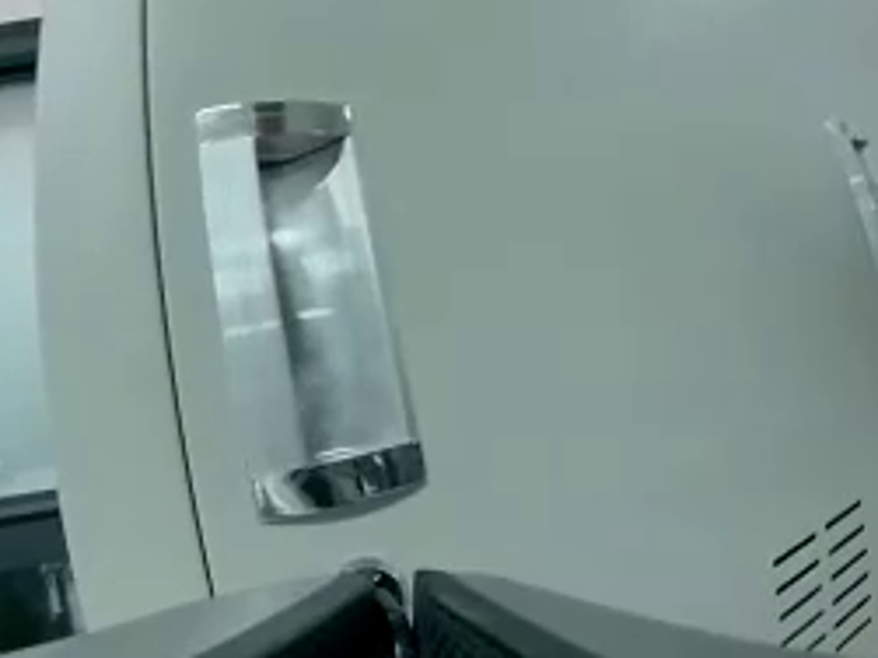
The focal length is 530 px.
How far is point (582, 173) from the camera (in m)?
0.166
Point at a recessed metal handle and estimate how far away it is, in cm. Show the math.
Location: (302, 306)
Edge pixels: (221, 323), (382, 288)
Size in the image = √((382 − 221)² + (323 − 288)²) = 165 px
Actual size ≈ 4.2 cm
Distance = focal length × actual size / size in the image = 530 × 4.2 / 165 = 13.5 cm
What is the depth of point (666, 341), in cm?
16.2
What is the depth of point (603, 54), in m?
0.182
